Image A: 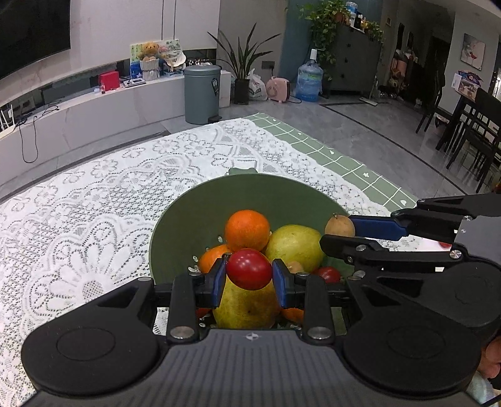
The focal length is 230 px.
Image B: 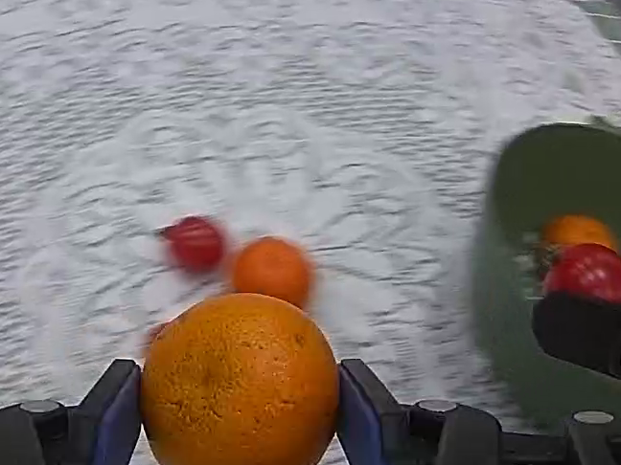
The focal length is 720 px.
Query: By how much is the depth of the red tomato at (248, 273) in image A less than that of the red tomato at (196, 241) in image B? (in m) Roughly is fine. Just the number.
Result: 0.22
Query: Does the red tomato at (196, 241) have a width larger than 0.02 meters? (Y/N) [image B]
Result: Y
